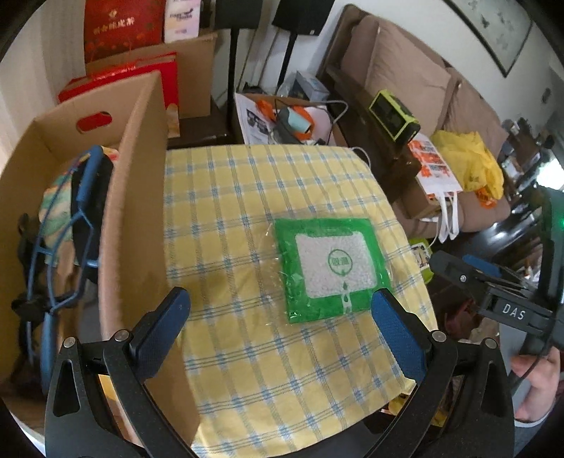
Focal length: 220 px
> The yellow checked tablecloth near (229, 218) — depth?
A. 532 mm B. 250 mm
B.
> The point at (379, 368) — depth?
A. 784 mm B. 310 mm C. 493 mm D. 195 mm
D.
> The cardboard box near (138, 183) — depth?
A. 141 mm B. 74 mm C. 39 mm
A.
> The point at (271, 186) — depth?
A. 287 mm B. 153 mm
A.
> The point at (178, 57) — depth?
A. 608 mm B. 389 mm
B.
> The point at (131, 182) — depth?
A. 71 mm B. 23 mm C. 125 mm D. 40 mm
C.
